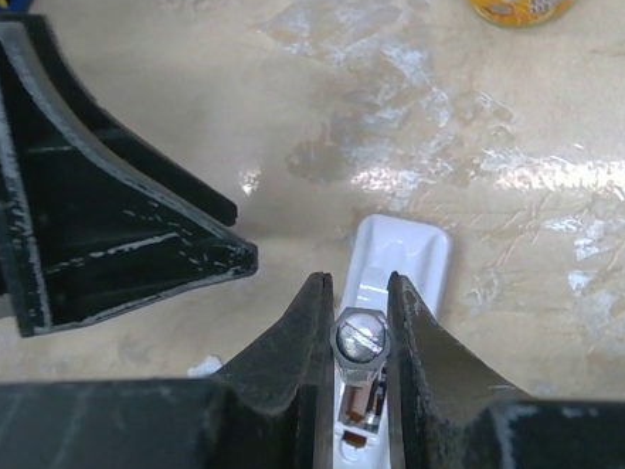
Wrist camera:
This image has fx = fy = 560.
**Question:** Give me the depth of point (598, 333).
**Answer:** About 25.0 cm.

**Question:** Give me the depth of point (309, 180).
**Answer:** About 31.4 cm.

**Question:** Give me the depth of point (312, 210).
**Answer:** About 31.2 cm.

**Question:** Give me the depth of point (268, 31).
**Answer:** About 33.1 cm.

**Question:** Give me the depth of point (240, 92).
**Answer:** About 33.6 cm.

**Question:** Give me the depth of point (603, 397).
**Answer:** About 24.8 cm.

